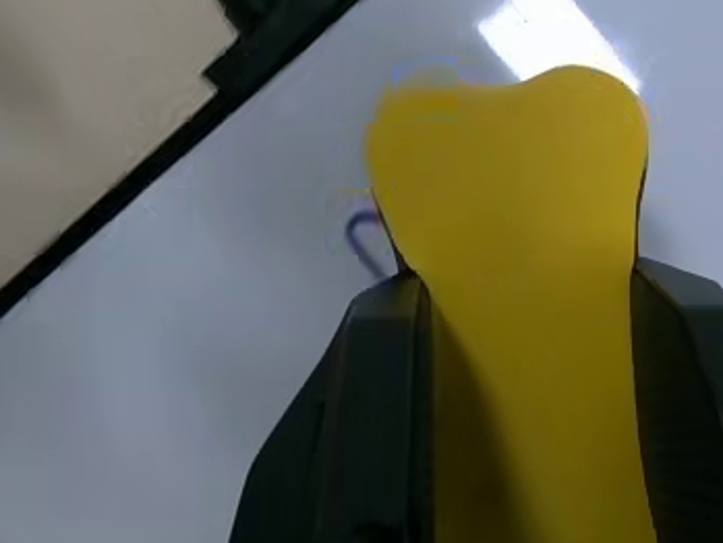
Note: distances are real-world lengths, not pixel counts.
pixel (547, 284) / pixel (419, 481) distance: 3.6 centimeters.
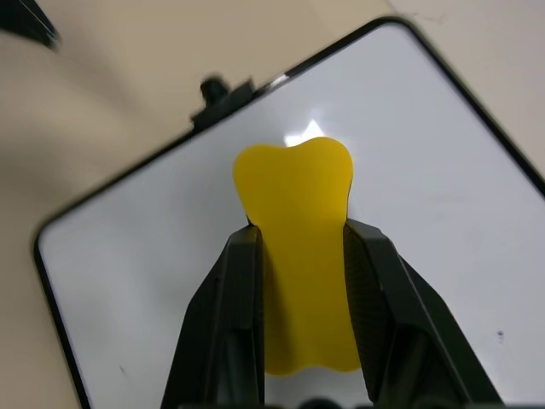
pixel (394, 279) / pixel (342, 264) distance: 2.7 centimeters.
